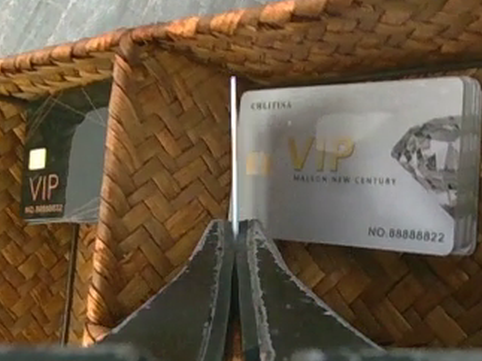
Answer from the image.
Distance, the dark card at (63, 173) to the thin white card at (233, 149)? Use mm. 74 millimeters
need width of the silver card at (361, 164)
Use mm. 54 millimeters
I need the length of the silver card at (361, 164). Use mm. 84 millimeters
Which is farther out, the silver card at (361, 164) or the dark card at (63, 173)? the dark card
